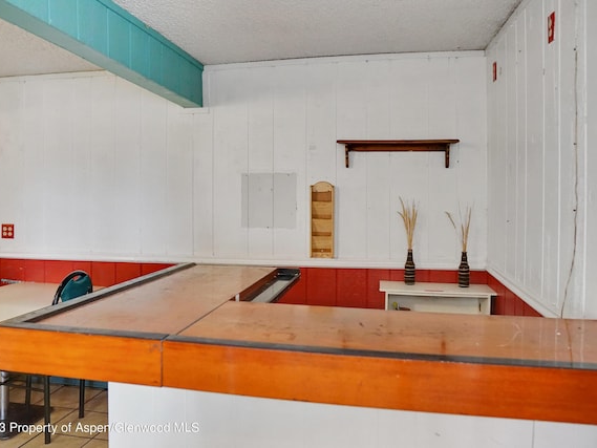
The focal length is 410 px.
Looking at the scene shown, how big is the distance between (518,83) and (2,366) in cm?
246

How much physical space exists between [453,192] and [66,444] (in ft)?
9.94

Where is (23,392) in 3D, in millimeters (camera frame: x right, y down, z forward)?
(-2167, 1332, 3229)

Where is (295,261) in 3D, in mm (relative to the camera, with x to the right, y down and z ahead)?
(-23, 286, 3081)

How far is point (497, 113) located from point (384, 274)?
1.30 meters

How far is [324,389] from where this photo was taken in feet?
2.99

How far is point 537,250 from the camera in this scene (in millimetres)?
1851

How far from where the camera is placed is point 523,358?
2.91 feet

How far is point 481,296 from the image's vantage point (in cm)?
256

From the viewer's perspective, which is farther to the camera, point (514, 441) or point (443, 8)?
point (443, 8)

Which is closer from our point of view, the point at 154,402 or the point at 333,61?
the point at 154,402

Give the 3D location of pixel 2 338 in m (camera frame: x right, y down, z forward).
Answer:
(-0.78, 0.30, 1.08)

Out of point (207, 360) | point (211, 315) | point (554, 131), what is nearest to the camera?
point (207, 360)

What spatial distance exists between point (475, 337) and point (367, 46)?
232 cm

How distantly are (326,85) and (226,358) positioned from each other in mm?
2474

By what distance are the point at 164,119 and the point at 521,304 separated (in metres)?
2.81

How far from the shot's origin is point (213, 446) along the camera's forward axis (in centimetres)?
135

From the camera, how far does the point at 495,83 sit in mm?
2558

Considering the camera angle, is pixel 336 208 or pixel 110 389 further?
pixel 336 208

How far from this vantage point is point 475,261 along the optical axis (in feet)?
9.33

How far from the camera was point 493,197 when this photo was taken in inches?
105

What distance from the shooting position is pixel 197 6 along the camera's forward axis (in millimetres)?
2216

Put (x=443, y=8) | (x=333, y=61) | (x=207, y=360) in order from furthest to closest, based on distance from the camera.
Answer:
(x=333, y=61) → (x=443, y=8) → (x=207, y=360)
